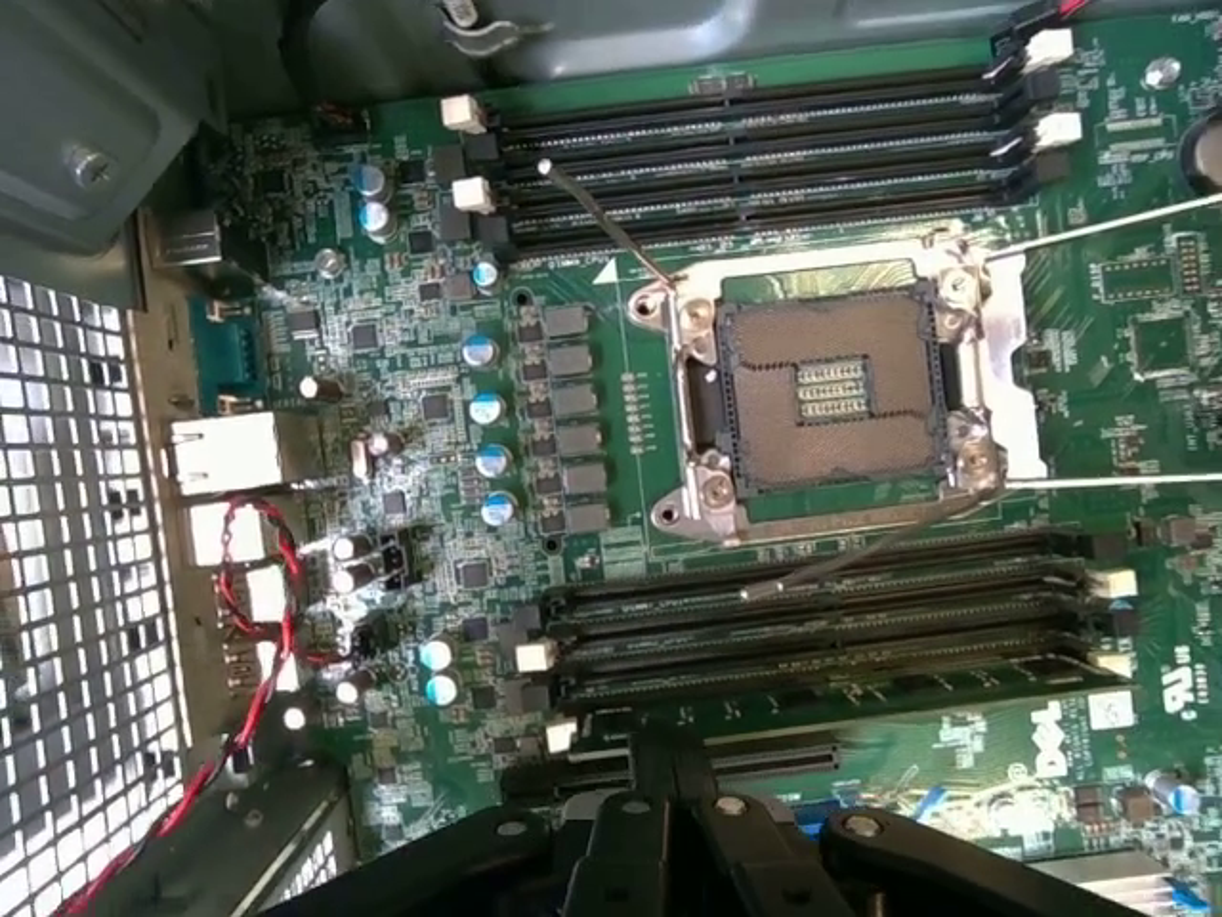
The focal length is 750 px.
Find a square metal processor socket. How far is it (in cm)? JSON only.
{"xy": [835, 386], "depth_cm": 20.2}
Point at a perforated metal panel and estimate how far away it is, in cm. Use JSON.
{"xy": [77, 572], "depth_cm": 14.0}
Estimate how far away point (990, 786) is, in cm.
20.6
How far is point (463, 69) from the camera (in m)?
0.192
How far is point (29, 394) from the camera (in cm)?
13.4
